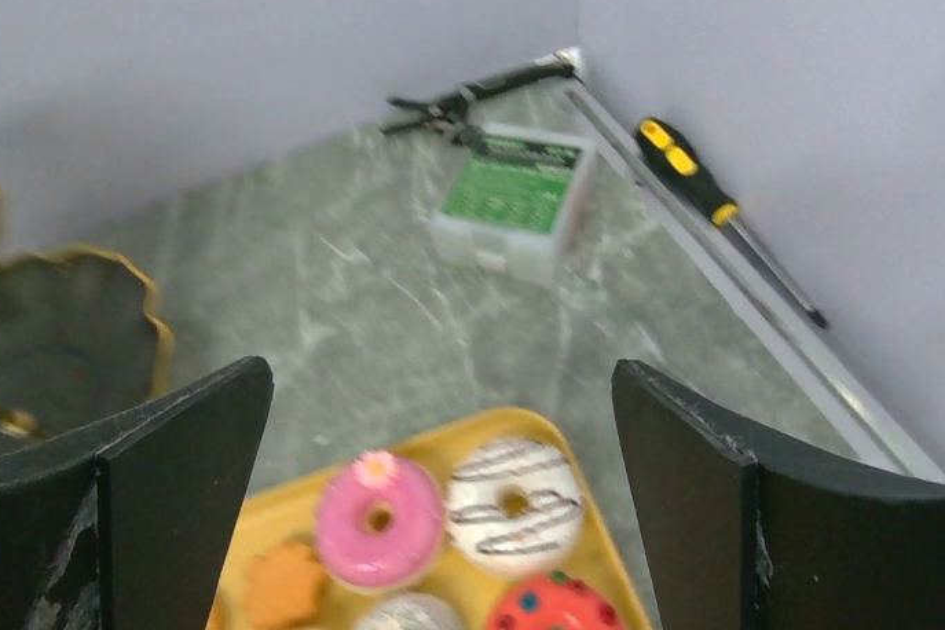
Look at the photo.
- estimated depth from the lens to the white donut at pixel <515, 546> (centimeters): 28
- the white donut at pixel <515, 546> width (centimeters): 7
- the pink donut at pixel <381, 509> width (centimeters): 6
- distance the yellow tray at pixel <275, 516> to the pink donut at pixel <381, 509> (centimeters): 7
